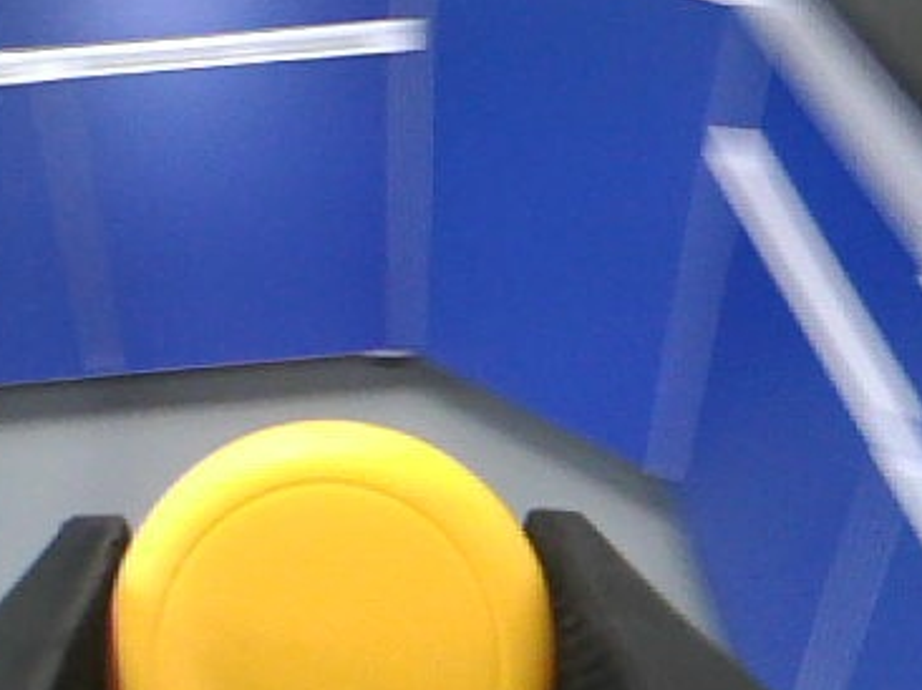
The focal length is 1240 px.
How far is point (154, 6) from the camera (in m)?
1.31
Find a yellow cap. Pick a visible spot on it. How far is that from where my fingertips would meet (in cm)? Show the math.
Where the fingertips would meet: at (323, 606), depth ≈ 12.0 cm
Yellow cap: at (333, 633), depth ≈ 10.0 cm
Forward = object depth − fingertip depth = 10.0 − 12.0 = -2.0 cm
Right of the fingertips ≈ 0.1 cm
Down from the fingertips ≈ -0.3 cm
Total distance = √(forward² + right² + down²) = √((-2.0)² + 0.1² + (-0.3)²) = 2.0 cm
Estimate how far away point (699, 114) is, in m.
1.13
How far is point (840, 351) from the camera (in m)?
0.94
